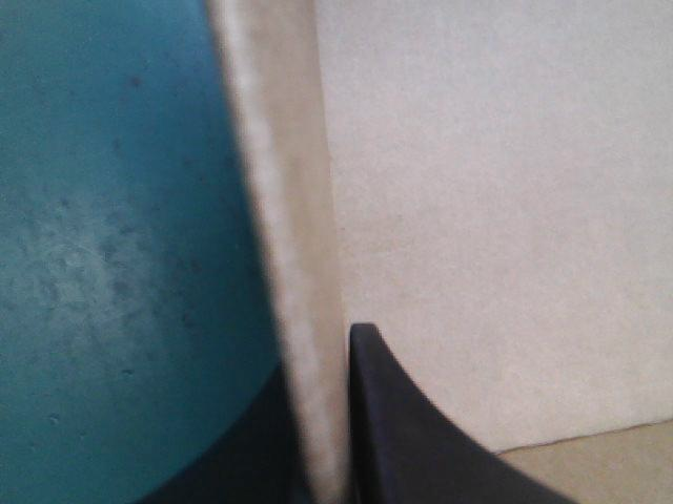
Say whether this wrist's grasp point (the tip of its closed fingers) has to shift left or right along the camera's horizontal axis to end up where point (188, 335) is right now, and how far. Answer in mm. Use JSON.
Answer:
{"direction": "left", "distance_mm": 47}

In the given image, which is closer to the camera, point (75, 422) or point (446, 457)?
point (446, 457)

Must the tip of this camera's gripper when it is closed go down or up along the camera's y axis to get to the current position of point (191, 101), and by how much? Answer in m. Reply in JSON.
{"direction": "up", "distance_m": 0.067}

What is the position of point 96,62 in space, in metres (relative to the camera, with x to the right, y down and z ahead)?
(-0.065, -0.046, 0.146)

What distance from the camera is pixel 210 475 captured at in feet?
0.21

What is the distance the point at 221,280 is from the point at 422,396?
93 millimetres

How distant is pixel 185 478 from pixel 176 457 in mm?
126

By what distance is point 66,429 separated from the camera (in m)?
0.17

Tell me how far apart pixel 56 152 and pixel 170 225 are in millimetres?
37

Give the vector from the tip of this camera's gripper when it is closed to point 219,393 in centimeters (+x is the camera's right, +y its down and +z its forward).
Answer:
(-3.9, 2.3, 5.1)

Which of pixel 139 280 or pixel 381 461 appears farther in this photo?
pixel 139 280

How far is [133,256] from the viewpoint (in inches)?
6.28

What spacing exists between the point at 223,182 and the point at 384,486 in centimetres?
11.1

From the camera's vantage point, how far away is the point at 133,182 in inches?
6.07

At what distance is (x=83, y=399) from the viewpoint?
0.557ft

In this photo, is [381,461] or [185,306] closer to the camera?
[381,461]

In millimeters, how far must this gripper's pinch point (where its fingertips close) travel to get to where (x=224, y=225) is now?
61

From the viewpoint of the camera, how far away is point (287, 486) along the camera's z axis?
0.06 m

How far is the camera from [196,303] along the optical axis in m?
0.16

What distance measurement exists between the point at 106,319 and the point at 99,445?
0.148ft

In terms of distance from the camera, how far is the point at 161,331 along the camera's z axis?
166mm

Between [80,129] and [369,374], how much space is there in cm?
11.1

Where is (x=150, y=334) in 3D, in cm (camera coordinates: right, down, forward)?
(-5.8, 3.4, 16.6)

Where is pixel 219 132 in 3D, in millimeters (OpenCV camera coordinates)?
(-33, -27, 152)

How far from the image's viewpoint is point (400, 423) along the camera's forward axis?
77 millimetres
